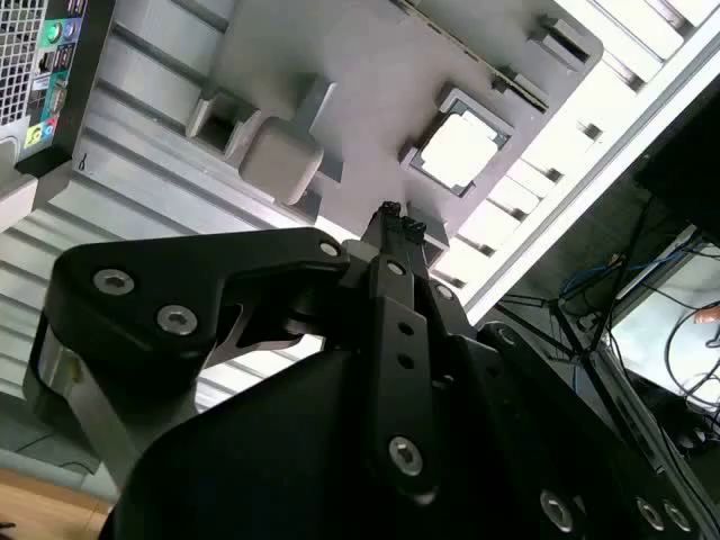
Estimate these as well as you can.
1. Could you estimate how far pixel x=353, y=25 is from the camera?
approximately 285 mm
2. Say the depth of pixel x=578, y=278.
approximately 1383 mm
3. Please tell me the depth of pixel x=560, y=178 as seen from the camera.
approximately 346 mm
